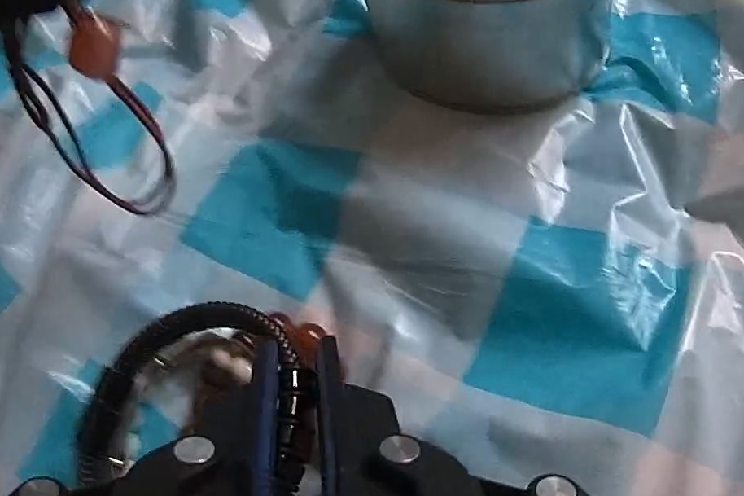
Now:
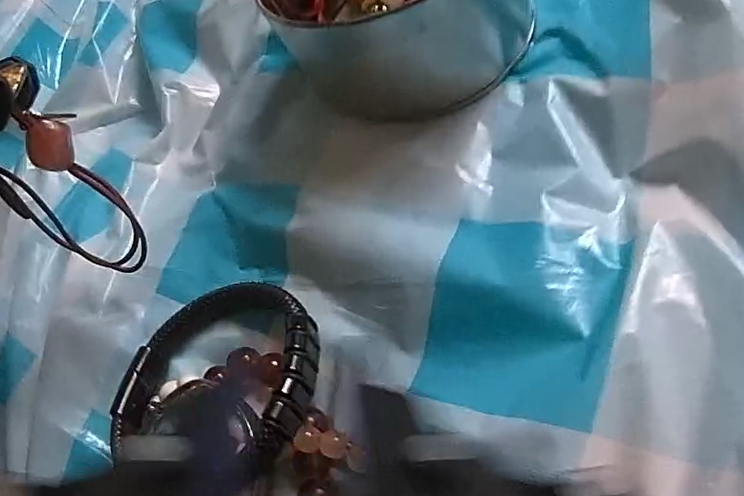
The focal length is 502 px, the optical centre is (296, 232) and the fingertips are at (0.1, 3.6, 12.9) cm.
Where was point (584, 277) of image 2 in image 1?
[644, 293]
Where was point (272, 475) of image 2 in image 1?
[300, 463]
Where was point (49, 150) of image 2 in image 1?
[93, 52]
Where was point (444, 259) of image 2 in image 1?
[516, 253]
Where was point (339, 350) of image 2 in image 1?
[389, 329]
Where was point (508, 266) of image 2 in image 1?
[576, 270]
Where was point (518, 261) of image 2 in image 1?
[585, 267]
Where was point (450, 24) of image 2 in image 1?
[542, 28]
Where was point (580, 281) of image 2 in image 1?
[641, 296]
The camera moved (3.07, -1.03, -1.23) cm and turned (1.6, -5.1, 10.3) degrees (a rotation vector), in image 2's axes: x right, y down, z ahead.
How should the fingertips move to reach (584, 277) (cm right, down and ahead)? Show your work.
Match in image 1: (644, 293)
Lens distortion: too large to triangulate
Estimated depth ≈ 11.3 cm
Right of the camera ≈ 7.4 cm
Down from the camera ≈ 1.2 cm
From the fingertips = (right, down, depth) - fingertips = (7.4, 1.2, 11.3) - (0.1, 3.6, 12.9) = (7.3, -2.4, -1.6) cm
Would closing now pinch that exact spot? no
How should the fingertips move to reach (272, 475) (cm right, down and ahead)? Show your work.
Match in image 1: (300, 463)
Lens distortion: noticeable, but triangulation still works here
Without the rotation = (300, 463) rotated by (-1.6, 5.1, -10.3) degrees = (388, 474)
Disparity in x = 388 - 272 = 116 px
Pixels from centre = 388 - 296 = 92 px
Depth = (focal length * move right - pixels from centre * move ahead) / disparity = (502 * 3.07 - 92 * (-1.23)) / 116 = (1541.14 - (-113.16)) / 116 = 1654.3 / 116 = 14.3 cm
Right of the camera ≈ -0.8 cm
Down from the camera ≈ 7.6 cm
From the fingertips = (right, down, depth) - fingertips = (-0.8, 7.6, 14.3) - (0.1, 3.6, 12.9) = (-0.9, 4.0, 1.4) cm
Would closing now pinch that exact spot? no
